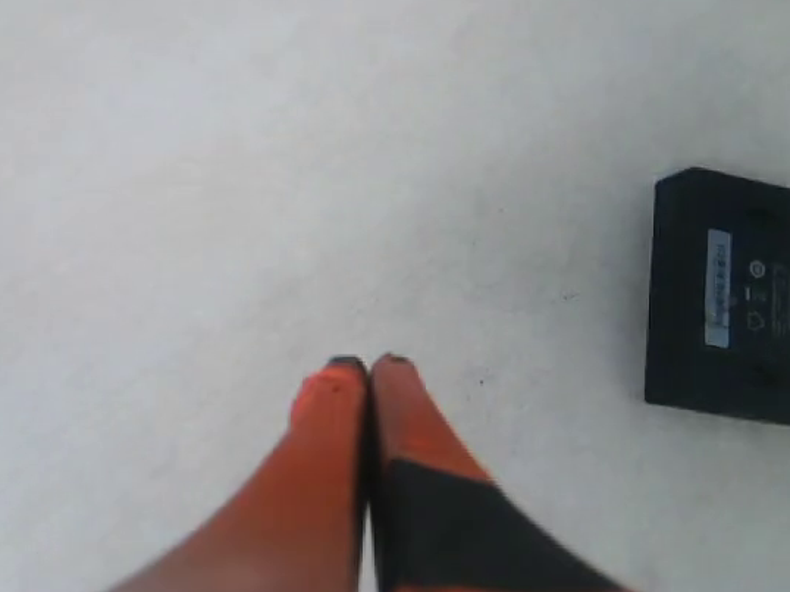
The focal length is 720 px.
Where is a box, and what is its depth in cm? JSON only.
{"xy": [736, 296], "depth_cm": 24.4}
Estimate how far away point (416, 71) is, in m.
0.267
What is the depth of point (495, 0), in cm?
27.9
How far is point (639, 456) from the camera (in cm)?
25.7
